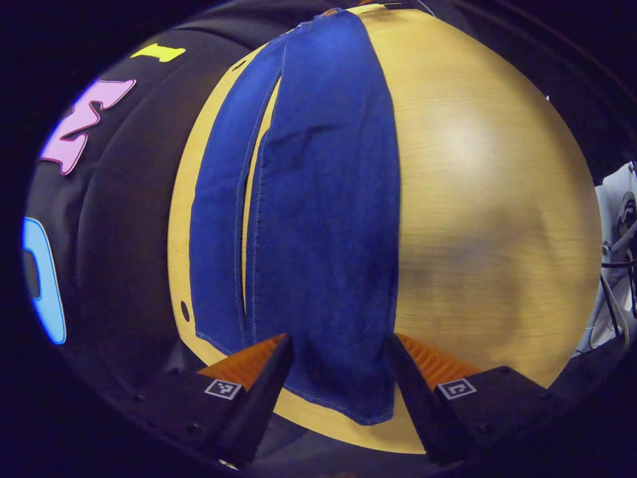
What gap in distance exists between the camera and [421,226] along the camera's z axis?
11.9cm

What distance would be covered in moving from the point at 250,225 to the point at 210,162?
201 millimetres

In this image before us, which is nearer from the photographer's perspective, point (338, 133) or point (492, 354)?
point (492, 354)

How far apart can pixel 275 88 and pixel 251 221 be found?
22.5 cm

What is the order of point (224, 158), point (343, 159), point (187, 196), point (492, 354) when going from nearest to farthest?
1. point (492, 354)
2. point (343, 159)
3. point (224, 158)
4. point (187, 196)

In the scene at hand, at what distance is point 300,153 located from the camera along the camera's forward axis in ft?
0.573

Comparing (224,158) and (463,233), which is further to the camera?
(224,158)

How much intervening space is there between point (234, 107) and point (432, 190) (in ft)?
1.225

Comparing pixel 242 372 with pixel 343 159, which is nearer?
pixel 242 372

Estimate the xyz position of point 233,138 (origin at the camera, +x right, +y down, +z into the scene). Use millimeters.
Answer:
(-132, -170, 268)

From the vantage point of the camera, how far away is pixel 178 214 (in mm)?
414

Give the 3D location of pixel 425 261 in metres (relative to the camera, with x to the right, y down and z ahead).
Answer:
(0.065, 0.015, 0.116)

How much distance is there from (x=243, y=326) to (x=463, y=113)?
1.020 feet

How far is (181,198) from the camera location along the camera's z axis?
0.416 meters

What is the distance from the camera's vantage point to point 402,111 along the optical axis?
0.126 m

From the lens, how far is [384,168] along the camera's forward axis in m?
0.132

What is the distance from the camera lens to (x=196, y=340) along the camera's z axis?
0.359 metres

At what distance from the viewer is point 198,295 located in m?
0.307

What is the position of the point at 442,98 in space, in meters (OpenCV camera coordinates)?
(0.089, -0.123, 0.106)

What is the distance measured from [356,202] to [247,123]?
236 millimetres

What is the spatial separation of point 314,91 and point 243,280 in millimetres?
243

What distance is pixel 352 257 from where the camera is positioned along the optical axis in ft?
0.462

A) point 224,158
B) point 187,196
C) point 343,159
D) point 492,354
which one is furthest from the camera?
point 187,196
